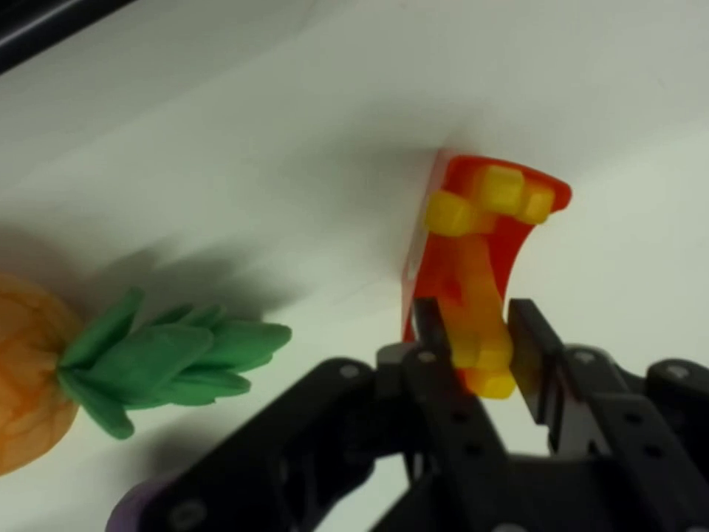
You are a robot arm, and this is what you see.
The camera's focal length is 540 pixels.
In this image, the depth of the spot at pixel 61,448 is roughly 26.8cm.
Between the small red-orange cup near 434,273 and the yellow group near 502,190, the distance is 3.5cm.
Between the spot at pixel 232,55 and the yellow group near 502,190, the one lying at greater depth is the spot at pixel 232,55.
